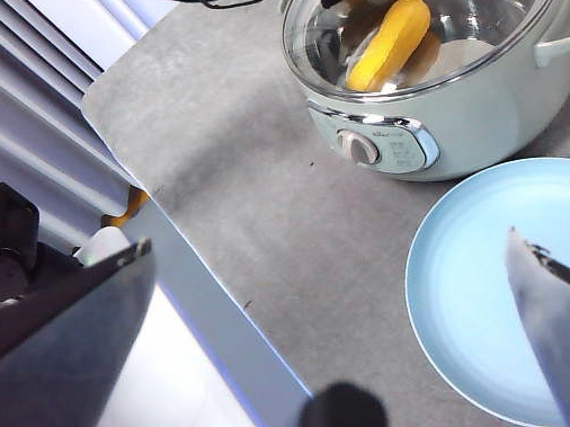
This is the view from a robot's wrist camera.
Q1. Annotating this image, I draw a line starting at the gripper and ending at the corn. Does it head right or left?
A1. right

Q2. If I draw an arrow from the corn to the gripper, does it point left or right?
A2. left

